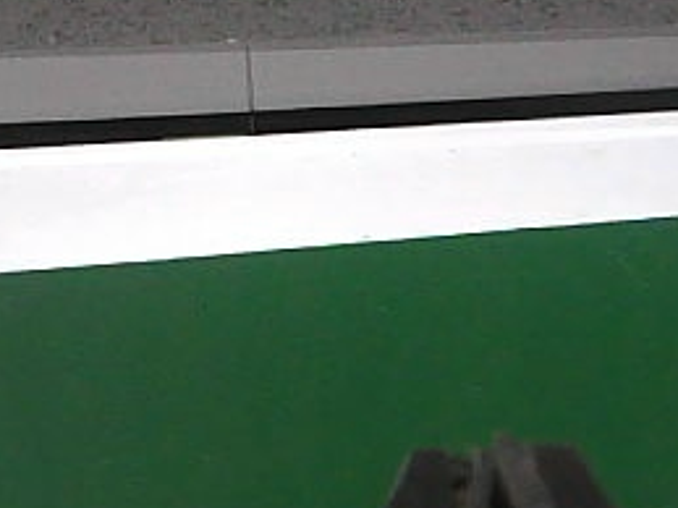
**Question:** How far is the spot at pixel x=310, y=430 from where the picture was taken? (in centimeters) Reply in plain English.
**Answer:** Measured from the camera, the spot at pixel x=310, y=430 is 42.9 cm away.

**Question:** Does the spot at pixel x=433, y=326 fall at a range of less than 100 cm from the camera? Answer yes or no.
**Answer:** yes

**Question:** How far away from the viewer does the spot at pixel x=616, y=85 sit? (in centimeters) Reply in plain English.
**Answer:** Relative to the camera, the spot at pixel x=616, y=85 sits at a depth of 68.7 cm.

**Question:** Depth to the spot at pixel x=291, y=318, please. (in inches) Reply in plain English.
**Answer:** The camera sees the spot at pixel x=291, y=318 at a depth of 18.5 in.

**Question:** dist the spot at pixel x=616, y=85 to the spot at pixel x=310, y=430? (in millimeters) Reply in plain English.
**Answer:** The straight-line distance between the spot at pixel x=616, y=85 and the spot at pixel x=310, y=430 is 339 mm.

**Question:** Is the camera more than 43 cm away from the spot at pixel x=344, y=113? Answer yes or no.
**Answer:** yes

